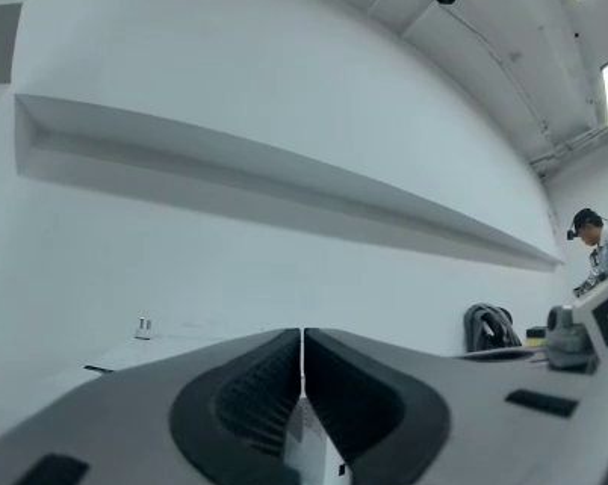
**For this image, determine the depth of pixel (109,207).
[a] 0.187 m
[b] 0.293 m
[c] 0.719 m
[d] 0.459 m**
d

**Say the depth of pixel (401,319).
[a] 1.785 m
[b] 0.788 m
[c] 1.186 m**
b

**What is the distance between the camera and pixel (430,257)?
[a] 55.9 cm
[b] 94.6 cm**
b

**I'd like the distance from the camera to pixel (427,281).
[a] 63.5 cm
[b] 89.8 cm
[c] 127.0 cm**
b

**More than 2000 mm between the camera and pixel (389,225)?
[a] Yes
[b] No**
b

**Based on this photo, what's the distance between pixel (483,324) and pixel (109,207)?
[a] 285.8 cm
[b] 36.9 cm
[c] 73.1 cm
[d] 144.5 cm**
d

